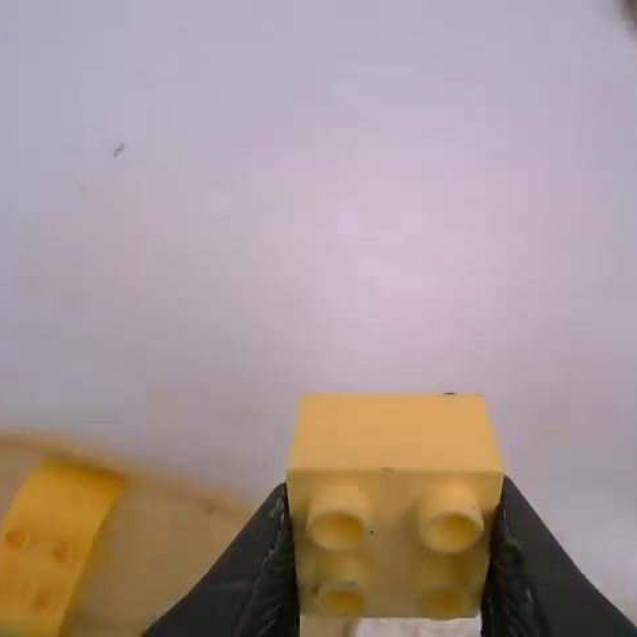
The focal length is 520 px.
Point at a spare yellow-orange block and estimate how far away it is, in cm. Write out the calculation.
Pixel: (40, 551)
Edges: (0, 528), (87, 563)
Span in pixels = sqrt((87 - 0)**2 + (563 - 528)**2) = 94 px
True span ~ 3.3 cm
Depth = focal length * true span / span in pixels = 520 * 3.3 / 94 = 18.3 cm
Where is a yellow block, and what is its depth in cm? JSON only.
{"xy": [394, 431], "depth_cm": 8.8}
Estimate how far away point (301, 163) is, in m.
0.234
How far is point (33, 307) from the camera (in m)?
0.209
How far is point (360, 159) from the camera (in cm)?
23.9
